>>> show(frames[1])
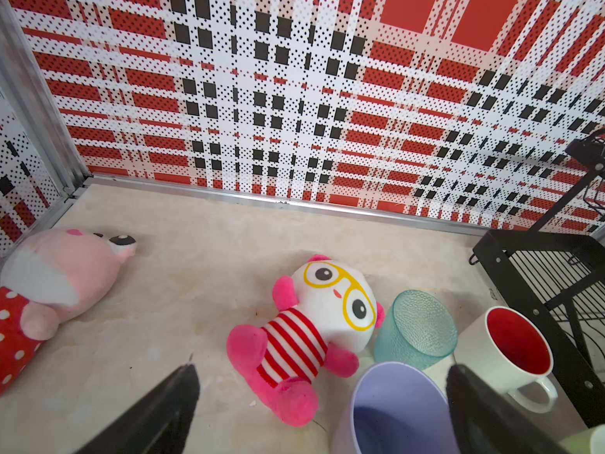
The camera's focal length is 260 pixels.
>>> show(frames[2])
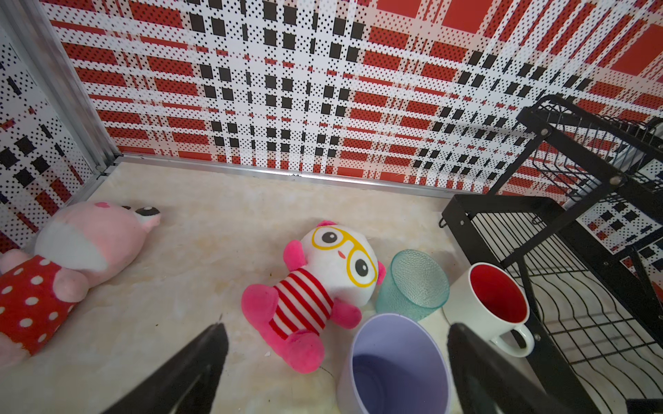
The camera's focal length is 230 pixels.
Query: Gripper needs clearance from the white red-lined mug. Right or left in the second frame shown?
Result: Left
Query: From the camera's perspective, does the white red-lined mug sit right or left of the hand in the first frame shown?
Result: Right
